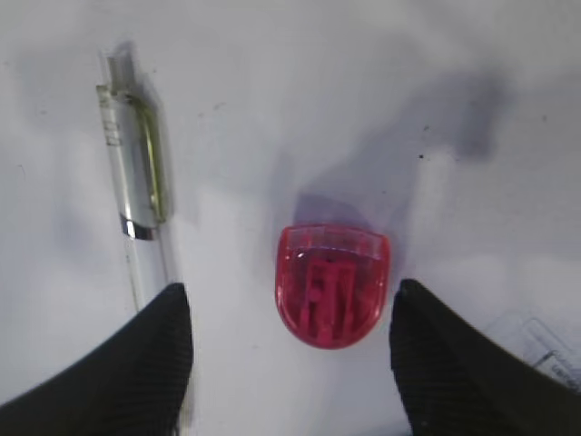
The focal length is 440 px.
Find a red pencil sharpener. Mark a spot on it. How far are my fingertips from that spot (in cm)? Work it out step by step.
Where the fingertips would meet: pixel (287, 293), depth ≈ 12.1 cm
Red pencil sharpener: pixel (331, 267), depth ≈ 14.3 cm
Forward = object depth − fingertip depth = 14.3 − 12.1 = 2.2 cm
Right of the fingertips ≈ 1.4 cm
Down from the fingertips ≈ -0.4 cm
Straight-line distance = √(forward² + right² + down²) = √(2.2² + 1.4² + (-0.4)²) = 2.6 cm
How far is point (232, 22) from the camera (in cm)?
14.3
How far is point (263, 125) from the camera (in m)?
0.150
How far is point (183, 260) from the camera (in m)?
0.166
